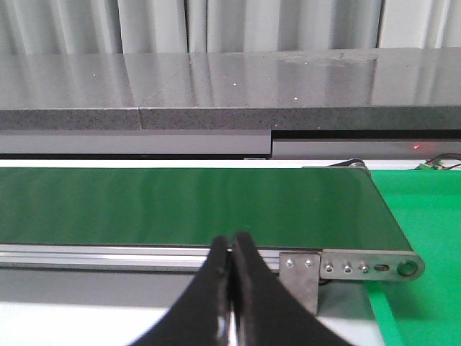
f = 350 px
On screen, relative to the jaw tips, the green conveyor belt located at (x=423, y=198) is higher.
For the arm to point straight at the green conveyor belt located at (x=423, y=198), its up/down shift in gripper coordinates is 0.141 meters down.
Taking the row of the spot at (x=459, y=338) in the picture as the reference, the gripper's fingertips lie above it.
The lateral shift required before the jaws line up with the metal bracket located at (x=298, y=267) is 0.055 meters to the right.
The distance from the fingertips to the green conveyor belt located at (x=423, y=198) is 0.449 meters.
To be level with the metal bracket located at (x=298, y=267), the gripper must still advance 0.152 meters.
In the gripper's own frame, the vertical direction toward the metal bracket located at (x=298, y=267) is down.
